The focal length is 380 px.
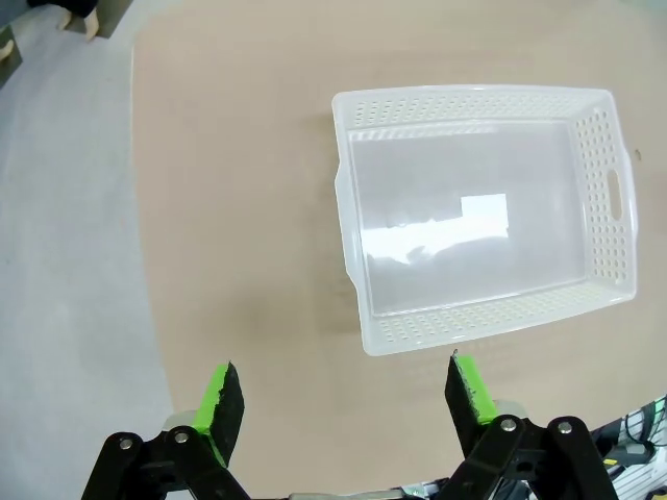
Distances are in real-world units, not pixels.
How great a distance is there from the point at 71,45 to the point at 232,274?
5.398 ft

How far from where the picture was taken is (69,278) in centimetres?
126.6

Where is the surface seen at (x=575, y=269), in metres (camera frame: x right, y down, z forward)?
(0.274, 0.016, 0.365)

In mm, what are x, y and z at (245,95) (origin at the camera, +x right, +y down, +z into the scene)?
(-89, -163, 355)

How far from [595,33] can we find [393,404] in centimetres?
52.7

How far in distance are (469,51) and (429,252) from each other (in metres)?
0.224

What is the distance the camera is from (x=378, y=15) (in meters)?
0.346

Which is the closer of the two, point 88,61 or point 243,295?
point 243,295

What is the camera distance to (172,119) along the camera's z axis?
1.170ft

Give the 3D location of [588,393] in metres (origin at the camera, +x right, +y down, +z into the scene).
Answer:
(0.320, 0.173, 0.375)

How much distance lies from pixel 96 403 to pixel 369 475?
1443mm

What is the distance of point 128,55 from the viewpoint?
1204mm

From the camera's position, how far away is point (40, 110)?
1.215 meters

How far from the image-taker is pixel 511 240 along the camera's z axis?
1.191 ft

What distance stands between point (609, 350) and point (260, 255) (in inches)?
17.02

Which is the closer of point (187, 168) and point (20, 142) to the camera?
point (187, 168)

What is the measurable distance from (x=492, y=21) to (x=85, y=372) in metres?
1.713

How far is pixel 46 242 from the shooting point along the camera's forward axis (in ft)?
4.117

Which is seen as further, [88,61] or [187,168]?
[88,61]

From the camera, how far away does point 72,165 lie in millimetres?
1236

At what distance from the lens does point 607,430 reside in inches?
20.27
